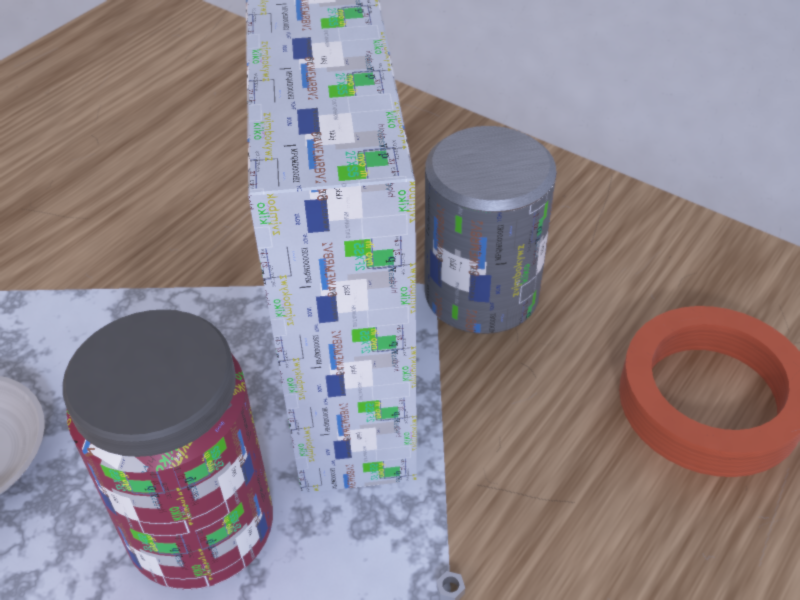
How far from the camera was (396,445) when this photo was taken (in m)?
0.487

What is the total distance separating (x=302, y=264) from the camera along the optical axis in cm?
38.3

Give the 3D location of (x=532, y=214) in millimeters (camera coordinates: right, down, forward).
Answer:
(73, -47, 517)

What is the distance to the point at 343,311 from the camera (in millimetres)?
407

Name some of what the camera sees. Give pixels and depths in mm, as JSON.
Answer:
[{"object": "box", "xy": [335, 236], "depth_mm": 374}, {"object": "can", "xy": [486, 227], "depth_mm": 515}]

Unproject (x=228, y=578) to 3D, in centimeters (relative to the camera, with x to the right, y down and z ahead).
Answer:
(-8.6, 14.0, 47.1)

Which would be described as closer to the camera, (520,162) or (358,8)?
(358,8)

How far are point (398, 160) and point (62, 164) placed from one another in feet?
1.410

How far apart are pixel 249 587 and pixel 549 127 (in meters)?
1.385

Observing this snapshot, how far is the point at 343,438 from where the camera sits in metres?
0.477

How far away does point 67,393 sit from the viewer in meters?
0.392

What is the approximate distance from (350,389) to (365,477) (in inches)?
3.11

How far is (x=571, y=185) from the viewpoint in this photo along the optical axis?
68.2cm

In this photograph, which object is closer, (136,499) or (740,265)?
(136,499)

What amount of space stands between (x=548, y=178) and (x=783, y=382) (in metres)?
0.180

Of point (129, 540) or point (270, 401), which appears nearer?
point (129, 540)

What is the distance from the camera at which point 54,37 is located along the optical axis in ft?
2.716

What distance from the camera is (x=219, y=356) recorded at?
404 mm
